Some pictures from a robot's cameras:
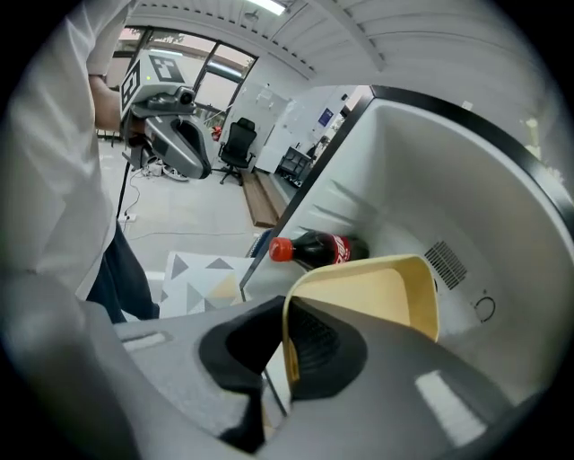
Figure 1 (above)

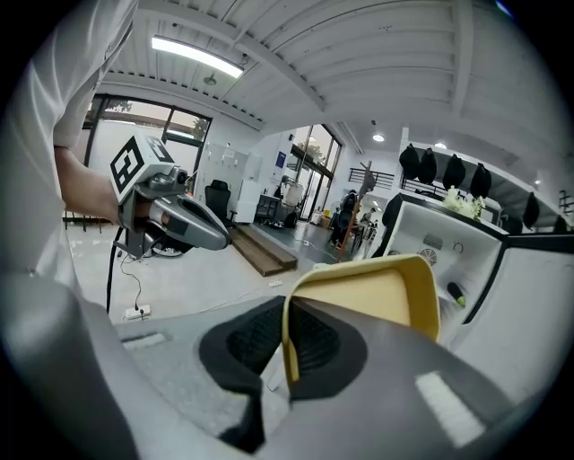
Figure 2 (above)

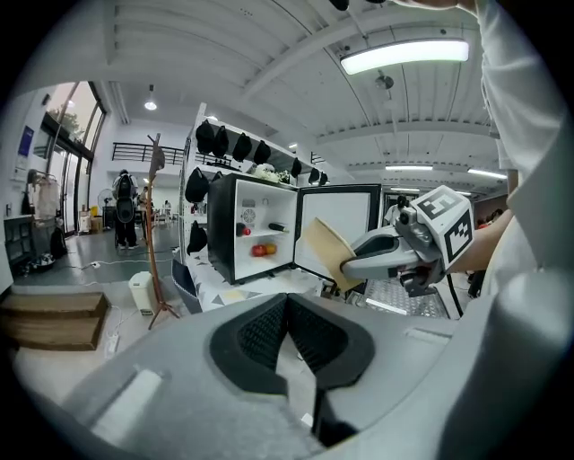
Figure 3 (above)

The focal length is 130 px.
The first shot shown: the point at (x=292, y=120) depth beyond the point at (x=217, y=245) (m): 1.34
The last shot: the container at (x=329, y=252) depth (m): 0.21
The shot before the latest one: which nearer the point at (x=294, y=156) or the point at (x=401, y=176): point at (x=401, y=176)
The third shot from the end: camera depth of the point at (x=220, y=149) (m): 2.30
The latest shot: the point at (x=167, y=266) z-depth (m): 1.69
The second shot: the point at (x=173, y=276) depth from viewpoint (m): 1.27
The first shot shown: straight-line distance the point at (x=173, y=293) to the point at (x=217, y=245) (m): 1.20
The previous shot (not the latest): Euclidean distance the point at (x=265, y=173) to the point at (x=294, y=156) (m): 1.58
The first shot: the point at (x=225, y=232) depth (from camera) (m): 1.52
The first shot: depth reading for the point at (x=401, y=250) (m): 0.23
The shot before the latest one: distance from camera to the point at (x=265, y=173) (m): 3.70
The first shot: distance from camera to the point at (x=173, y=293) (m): 0.25
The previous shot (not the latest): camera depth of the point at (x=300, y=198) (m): 5.04
